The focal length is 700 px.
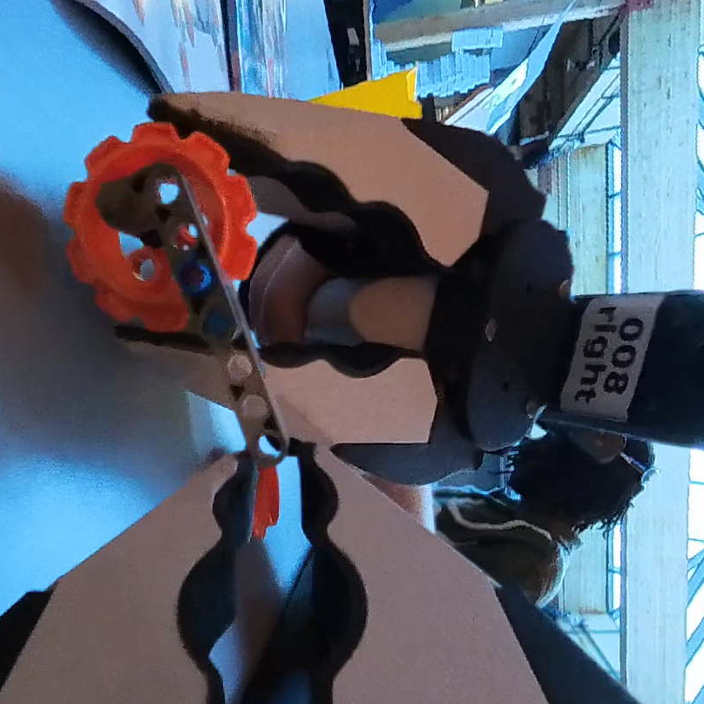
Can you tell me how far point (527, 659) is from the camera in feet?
0.264

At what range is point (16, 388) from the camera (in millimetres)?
125

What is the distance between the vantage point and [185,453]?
222mm

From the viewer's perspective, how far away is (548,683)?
3.02 inches

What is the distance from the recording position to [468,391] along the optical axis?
0.220 meters

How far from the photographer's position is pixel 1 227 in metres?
0.130

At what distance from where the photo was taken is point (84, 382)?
155 mm
